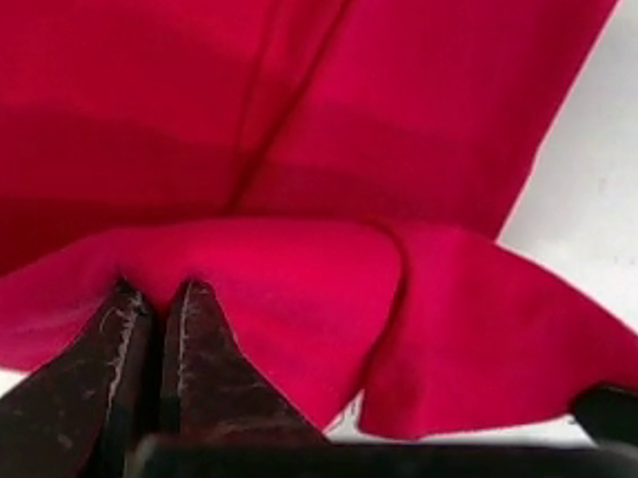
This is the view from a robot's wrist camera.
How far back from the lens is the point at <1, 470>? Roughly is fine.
about 69 mm

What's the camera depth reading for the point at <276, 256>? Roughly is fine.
about 192 mm

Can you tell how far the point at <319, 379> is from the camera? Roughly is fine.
about 225 mm

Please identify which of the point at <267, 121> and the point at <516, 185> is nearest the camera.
the point at <267, 121>

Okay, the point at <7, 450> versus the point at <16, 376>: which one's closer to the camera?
the point at <7, 450>

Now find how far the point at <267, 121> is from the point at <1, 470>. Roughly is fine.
about 185 mm

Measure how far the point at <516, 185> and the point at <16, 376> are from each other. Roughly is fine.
about 185 mm

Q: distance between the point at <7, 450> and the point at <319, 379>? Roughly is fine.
about 153 mm

